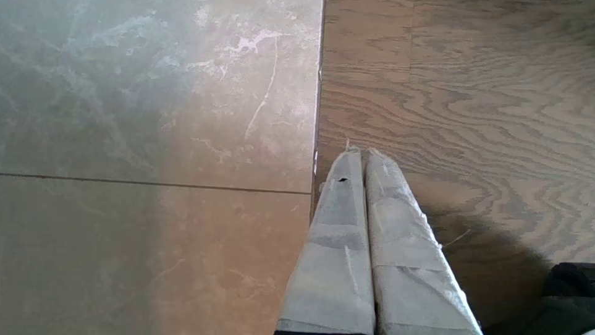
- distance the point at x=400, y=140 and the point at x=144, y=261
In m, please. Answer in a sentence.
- That's roughly 0.428 m.
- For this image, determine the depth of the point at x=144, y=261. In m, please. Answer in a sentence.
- I'd estimate 0.614 m.
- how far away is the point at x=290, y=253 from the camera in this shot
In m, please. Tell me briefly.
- 0.593 m from the camera.
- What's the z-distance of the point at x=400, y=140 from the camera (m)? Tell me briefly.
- 0.579 m or so.
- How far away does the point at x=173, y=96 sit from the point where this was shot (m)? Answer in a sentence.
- I'd estimate 0.608 m.
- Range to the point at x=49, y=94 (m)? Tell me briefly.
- 0.628 m, roughly.
